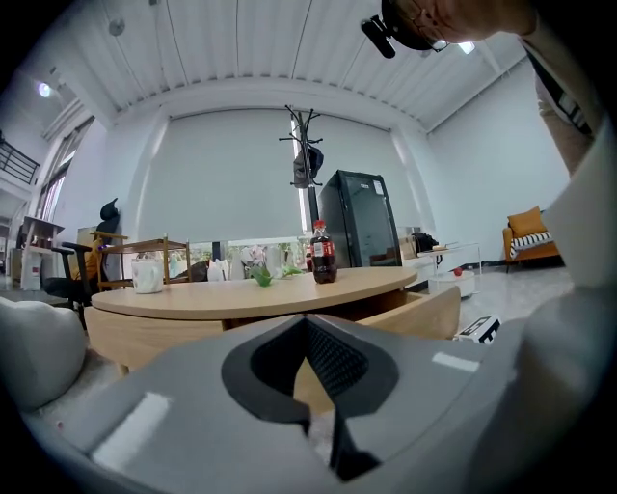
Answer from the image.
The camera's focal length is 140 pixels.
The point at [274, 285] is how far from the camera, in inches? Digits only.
15.9
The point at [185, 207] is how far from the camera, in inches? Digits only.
45.6
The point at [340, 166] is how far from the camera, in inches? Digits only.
62.9
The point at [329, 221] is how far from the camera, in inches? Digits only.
41.0
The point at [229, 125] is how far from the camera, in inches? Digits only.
54.1
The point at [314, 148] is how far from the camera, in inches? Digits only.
37.1
